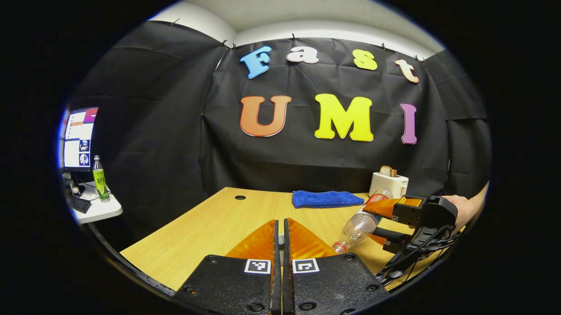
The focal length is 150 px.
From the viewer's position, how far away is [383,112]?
69.8cm

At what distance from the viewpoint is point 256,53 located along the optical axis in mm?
882

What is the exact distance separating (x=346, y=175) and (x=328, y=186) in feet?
0.413

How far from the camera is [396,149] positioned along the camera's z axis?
683mm

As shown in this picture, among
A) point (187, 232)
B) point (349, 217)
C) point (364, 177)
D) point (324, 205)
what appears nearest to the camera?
point (187, 232)

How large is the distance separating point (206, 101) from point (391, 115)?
125.3cm

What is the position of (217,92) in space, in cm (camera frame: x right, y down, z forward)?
(-45.5, -53.6, 87.9)

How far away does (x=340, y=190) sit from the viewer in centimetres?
77.0

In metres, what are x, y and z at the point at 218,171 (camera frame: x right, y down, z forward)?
(-0.404, 0.101, 0.885)

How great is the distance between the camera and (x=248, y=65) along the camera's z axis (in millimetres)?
893

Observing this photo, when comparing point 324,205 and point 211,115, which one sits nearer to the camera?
point 324,205

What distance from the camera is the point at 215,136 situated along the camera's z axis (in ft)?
2.838

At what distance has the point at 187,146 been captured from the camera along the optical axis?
0.780 metres

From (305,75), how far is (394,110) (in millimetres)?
645

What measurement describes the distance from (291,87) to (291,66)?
0.736 ft

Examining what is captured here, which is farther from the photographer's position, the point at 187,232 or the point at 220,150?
the point at 220,150

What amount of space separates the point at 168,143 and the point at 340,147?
3.224 ft

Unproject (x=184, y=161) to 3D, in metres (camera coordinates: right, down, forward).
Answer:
(-0.594, 0.022, 0.754)

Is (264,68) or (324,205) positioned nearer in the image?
(324,205)

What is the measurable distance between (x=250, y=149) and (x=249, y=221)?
0.496 m

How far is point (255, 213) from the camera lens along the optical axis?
52.1 centimetres

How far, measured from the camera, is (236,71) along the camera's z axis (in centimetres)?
88.8

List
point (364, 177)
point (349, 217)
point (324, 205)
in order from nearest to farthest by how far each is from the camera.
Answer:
point (349, 217) < point (324, 205) < point (364, 177)
